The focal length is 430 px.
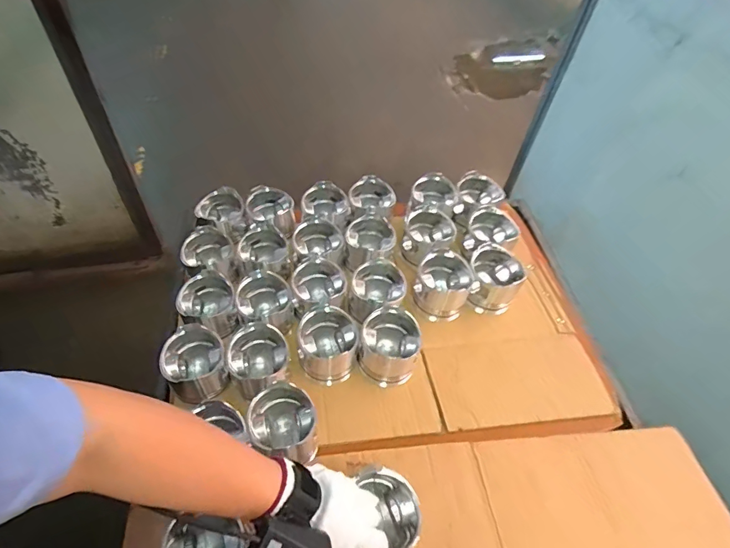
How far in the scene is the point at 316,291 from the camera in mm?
735

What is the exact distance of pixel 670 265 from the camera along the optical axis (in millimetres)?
1318

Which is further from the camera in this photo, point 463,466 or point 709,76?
point 709,76

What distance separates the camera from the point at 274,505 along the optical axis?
0.38m

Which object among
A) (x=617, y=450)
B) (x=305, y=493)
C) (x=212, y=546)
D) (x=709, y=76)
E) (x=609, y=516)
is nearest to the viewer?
(x=305, y=493)

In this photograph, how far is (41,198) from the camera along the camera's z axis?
1.33 metres

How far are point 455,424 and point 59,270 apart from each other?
1.59m

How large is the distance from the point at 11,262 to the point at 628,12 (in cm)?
214.0

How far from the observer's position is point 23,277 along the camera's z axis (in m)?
1.51

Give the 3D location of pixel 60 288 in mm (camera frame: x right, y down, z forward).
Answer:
(-1202, 56, 1598)

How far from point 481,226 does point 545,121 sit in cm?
103.3

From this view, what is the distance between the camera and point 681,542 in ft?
1.87

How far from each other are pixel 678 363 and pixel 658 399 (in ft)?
0.40

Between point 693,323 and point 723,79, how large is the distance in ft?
2.06

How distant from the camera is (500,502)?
1.880 ft

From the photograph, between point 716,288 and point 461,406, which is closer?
point 461,406

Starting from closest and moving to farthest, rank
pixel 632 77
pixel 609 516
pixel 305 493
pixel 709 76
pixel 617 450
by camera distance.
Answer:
1. pixel 305 493
2. pixel 609 516
3. pixel 617 450
4. pixel 709 76
5. pixel 632 77

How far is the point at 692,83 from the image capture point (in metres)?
1.18

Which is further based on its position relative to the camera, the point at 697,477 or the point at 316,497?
the point at 697,477

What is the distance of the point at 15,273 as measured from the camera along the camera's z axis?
4.888 feet

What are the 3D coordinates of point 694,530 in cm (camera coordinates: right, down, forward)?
(40.5, 31.8, 58.0)

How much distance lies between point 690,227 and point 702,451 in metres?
0.59

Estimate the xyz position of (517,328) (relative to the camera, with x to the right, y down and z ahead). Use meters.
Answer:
(0.255, 0.092, 0.762)
